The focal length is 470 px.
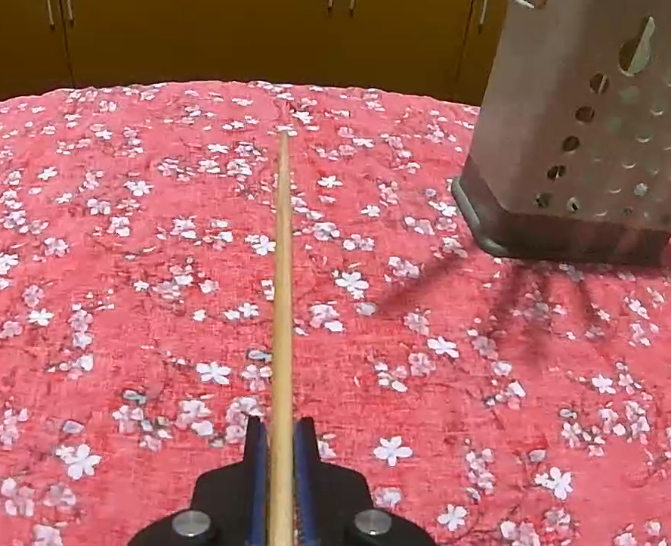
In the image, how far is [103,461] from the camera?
0.359 feet

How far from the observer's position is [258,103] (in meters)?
0.27

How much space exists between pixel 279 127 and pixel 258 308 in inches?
5.16

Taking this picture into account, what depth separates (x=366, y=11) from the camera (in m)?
1.12

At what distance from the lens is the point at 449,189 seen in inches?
9.00

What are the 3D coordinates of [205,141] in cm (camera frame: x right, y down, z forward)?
(-6.7, -7.1, 23.2)

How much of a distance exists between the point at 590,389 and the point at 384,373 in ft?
0.27

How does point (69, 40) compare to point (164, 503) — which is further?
point (69, 40)

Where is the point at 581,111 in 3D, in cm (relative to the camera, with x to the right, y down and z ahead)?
(9.3, -6.2, 14.9)

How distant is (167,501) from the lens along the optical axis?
0.348 ft

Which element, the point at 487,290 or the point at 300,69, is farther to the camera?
the point at 300,69

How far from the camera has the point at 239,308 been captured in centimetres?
15.7

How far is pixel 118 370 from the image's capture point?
5.18 inches

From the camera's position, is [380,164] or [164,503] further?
[380,164]

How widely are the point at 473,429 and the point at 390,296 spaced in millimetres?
58

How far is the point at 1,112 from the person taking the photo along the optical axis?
0.25 metres

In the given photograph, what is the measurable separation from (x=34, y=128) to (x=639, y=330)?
34.6 cm
